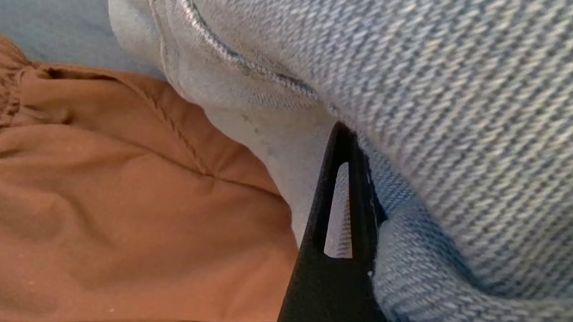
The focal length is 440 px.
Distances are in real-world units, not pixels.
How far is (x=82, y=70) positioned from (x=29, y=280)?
0.131 meters

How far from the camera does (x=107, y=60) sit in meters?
0.339

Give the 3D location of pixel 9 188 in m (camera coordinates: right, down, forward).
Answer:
(-0.162, 0.016, 0.282)

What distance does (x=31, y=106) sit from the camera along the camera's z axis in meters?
0.298

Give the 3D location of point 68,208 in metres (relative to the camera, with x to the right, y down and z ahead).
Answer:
(-0.131, 0.028, 0.288)

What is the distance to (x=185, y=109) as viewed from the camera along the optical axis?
340 mm

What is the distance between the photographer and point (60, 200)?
288 millimetres

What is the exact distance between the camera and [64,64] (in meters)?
0.302

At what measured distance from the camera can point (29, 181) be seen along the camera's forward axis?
0.288m

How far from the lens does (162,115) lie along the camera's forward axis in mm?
333

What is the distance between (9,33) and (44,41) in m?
0.021

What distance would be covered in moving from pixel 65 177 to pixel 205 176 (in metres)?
0.089

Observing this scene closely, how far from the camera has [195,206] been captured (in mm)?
320

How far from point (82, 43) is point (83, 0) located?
0.037m

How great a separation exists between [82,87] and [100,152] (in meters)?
0.044

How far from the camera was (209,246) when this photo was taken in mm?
310

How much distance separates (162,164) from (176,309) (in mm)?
99

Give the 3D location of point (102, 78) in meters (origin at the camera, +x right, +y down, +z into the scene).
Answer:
(-0.124, -0.057, 0.314)
